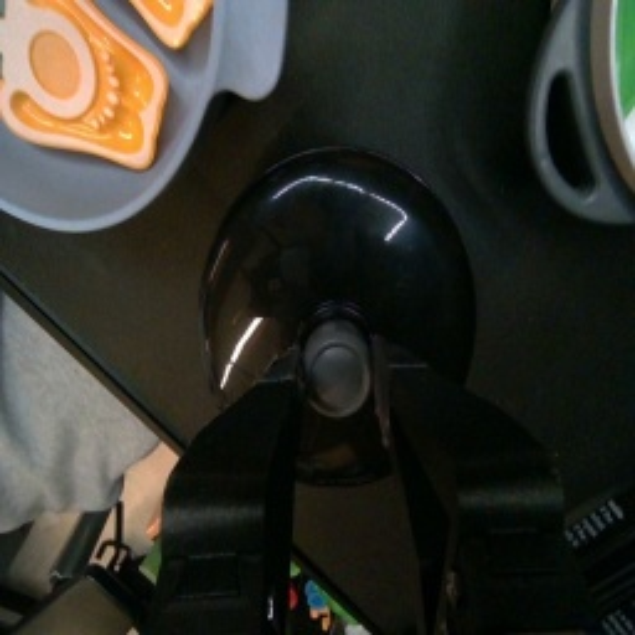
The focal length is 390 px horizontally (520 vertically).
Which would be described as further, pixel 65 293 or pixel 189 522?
pixel 65 293

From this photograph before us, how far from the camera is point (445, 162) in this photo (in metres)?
0.169

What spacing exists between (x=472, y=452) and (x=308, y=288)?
0.079m

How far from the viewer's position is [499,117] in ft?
0.527

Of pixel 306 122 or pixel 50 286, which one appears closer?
pixel 306 122

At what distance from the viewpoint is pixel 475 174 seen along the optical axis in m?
0.169

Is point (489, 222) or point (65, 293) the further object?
point (65, 293)

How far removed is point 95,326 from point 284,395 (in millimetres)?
158

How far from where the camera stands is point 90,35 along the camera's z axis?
0.147 metres

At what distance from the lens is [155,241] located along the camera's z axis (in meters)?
0.197

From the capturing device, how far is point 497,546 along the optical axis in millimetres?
71

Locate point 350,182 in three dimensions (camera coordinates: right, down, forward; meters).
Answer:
(0.012, -0.035, 0.135)

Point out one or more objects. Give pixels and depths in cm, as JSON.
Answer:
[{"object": "dark glossy round lid", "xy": [298, 236], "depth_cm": 13.9}]

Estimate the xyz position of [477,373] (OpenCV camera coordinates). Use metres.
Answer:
(0.082, 0.021, 0.198)

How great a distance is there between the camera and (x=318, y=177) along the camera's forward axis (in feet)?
0.443

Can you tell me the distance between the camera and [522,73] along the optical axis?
155mm

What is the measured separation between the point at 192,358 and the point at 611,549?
0.252m

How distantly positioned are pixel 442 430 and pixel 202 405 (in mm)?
170
